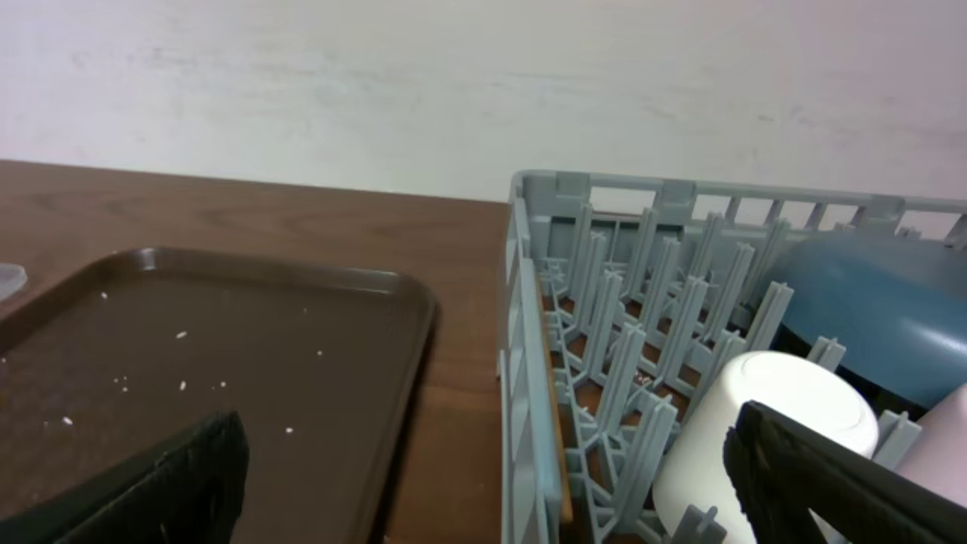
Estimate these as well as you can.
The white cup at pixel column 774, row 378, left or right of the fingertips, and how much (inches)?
4.9 in to the right
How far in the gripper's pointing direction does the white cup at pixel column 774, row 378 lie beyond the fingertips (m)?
0.098 m
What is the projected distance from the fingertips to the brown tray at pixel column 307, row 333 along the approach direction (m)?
0.247 m
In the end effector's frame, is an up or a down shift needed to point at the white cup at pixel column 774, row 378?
Down
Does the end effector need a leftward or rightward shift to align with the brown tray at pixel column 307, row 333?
Left
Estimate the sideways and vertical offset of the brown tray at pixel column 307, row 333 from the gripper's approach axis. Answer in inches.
5.2 in to the left, then 5.0 in down
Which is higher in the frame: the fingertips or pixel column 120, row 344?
Pixel column 120, row 344
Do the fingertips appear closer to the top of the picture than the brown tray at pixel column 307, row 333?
No
